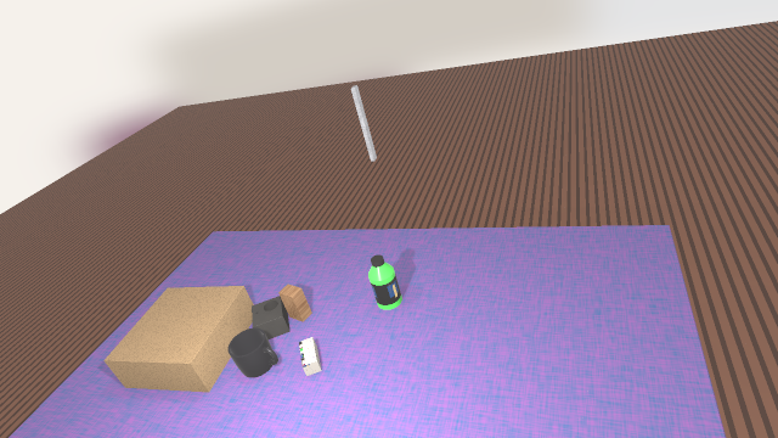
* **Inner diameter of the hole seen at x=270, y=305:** 0.037 meters
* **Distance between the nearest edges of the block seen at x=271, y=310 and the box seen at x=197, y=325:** 0.017 meters
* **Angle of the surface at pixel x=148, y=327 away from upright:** 90 degrees
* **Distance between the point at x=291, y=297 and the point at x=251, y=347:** 0.144 meters
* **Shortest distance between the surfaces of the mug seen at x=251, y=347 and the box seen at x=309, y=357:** 0.049 meters
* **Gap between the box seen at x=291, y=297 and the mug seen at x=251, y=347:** 0.100 meters
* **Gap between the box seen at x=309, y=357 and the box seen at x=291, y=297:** 0.098 meters
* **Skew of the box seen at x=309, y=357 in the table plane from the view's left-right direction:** 75 degrees
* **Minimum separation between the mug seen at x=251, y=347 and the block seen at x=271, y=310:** 0.026 meters
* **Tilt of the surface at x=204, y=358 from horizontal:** 90 degrees
